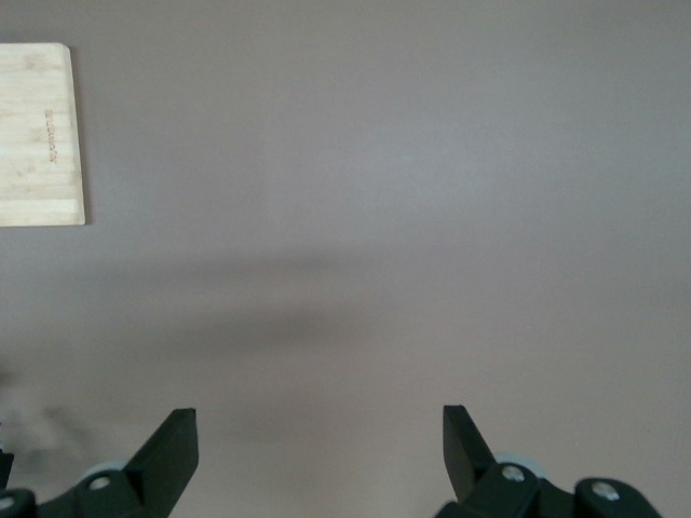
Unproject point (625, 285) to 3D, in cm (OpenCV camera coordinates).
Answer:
(39.0, 3.5, 58.2)

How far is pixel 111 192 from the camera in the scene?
584 millimetres

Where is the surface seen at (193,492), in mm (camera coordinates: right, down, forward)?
(-238, 358, 638)

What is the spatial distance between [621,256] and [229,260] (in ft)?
1.802

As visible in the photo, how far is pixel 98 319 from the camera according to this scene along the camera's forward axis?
608 millimetres

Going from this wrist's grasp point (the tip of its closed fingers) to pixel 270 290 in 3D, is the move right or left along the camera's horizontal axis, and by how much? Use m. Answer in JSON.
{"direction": "left", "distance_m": 0.100}

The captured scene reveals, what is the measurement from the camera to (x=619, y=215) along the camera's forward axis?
1.872 feet

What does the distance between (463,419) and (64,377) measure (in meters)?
0.683

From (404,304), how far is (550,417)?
27.4cm

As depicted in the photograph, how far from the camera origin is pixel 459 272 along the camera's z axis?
586 millimetres

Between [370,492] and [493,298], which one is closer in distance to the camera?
[493,298]

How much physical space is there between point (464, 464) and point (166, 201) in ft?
1.852

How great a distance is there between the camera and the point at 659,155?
56.0 centimetres

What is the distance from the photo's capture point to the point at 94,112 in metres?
0.571

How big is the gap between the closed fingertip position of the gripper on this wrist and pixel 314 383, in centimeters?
46.5

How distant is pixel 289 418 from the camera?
24.39 inches

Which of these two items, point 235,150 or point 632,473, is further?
point 632,473

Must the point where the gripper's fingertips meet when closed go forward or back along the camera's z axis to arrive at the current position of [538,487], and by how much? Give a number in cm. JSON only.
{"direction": "back", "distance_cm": 6.4}

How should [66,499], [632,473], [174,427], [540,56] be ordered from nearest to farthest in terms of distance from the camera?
[66,499] → [174,427] → [540,56] → [632,473]

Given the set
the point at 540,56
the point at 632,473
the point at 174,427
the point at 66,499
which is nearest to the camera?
the point at 66,499

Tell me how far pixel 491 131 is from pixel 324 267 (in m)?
0.294

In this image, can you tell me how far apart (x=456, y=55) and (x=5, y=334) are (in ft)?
2.482

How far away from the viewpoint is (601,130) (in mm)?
557

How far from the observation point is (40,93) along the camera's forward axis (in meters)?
0.554

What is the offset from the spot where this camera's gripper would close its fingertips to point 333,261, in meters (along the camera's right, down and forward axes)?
(-0.010, -0.058, 0.425)

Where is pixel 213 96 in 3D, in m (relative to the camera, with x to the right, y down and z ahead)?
(-0.184, -0.223, 0.565)

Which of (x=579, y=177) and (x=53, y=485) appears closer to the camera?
(x=579, y=177)
